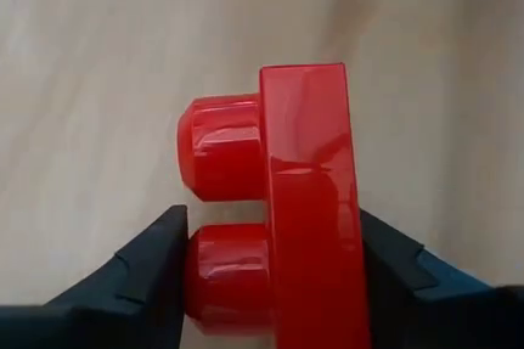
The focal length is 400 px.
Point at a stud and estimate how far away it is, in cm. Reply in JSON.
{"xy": [223, 272], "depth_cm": 8.1}
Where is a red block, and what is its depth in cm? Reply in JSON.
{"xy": [309, 206], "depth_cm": 7.6}
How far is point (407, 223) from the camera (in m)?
0.122
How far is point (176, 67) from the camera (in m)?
0.136
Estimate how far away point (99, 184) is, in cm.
12.5
